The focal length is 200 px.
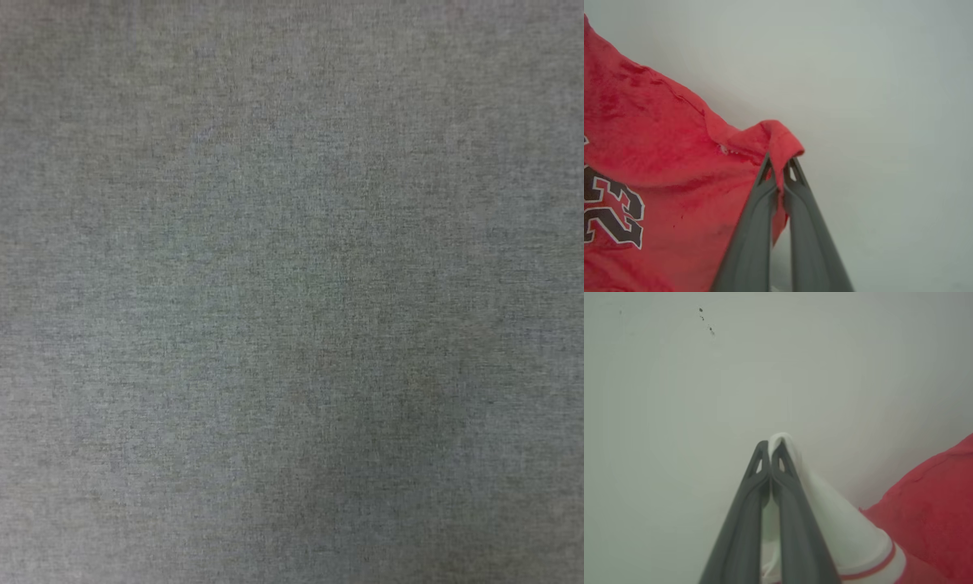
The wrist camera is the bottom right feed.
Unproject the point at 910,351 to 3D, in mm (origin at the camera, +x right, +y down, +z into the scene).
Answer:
(211, -137, 301)

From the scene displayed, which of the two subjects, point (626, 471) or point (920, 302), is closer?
point (626, 471)

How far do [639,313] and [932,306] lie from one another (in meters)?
0.467

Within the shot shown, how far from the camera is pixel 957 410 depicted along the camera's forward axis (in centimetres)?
33.2

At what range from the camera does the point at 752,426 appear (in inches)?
10.83

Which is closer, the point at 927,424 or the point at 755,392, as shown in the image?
the point at 755,392

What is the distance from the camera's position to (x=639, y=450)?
255 millimetres

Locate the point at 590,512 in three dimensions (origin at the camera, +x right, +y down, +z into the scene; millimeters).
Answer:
(-251, 100, 256)

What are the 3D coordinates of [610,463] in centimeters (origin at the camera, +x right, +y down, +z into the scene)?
(-21.7, 3.3, 25.1)

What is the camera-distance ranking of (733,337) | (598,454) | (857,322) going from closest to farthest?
(598,454), (857,322), (733,337)

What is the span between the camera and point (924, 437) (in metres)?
0.327

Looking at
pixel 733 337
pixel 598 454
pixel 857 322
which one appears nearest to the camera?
pixel 598 454

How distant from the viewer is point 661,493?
10.55 inches

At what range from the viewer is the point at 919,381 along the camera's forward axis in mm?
311

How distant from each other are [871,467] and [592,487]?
0.398 meters

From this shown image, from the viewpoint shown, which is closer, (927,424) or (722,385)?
(722,385)

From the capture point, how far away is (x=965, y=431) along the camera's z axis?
34.2 cm

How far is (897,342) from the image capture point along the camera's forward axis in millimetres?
295

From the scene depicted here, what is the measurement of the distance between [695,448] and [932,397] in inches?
15.07

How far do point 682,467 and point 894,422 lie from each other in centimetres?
32.6

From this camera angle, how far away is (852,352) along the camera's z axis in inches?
11.21

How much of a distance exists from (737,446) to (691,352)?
6.83 inches

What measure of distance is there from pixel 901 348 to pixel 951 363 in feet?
0.348
